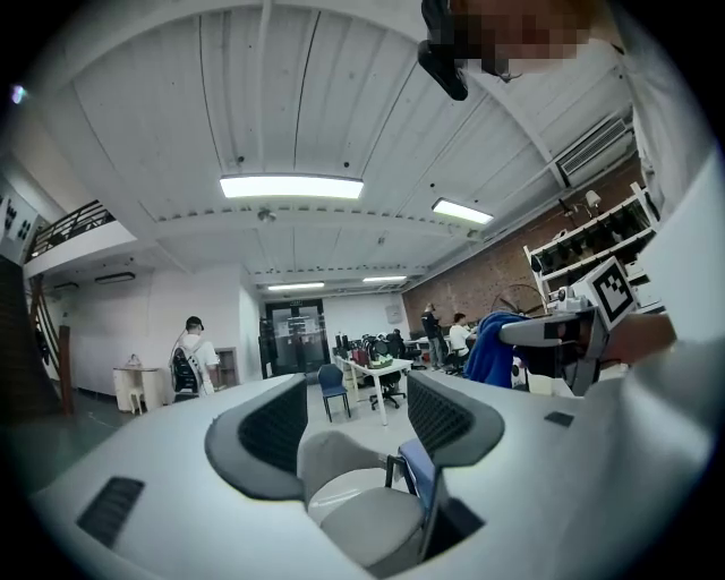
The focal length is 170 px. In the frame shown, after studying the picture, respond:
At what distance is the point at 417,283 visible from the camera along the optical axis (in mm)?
5370

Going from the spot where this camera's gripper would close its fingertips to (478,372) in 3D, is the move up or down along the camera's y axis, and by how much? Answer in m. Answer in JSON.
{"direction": "down", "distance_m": 0.048}

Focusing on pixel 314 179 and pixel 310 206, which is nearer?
pixel 314 179

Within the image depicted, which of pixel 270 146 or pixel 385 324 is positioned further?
pixel 385 324

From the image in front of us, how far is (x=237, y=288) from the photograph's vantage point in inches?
106.02

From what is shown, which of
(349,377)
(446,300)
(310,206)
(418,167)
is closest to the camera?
(418,167)

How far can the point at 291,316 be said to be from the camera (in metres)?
5.338

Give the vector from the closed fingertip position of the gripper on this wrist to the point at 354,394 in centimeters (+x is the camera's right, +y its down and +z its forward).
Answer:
(-9.8, 225.1, 325.4)

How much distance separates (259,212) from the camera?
1.486 metres

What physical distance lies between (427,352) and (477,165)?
5.141m

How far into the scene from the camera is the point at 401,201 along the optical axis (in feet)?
7.323

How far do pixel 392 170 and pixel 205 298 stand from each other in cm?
352.4

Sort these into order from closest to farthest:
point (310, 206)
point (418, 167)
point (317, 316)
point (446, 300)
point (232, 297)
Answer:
point (418, 167) → point (310, 206) → point (232, 297) → point (446, 300) → point (317, 316)

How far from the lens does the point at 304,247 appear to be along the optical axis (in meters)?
2.993

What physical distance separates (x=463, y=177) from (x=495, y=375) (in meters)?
2.641

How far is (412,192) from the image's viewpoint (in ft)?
6.783

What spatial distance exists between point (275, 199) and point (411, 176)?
1.677m

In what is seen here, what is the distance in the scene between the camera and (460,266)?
161.51 inches

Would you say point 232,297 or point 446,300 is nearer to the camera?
point 232,297

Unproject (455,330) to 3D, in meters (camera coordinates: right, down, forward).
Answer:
(1.963, 0.826, 3.101)

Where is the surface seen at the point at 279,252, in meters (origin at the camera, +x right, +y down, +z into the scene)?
(-1.466, -0.693, 2.966)

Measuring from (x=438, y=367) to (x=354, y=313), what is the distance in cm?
305.0

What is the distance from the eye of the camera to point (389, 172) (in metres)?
1.724

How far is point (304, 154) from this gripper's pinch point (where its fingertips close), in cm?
189.7

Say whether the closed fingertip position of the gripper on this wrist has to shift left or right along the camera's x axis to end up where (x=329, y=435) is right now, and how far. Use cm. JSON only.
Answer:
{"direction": "left", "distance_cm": 15.9}

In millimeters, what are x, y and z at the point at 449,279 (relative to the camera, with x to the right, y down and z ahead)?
(2581, -284, 4493)

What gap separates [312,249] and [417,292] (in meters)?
4.041
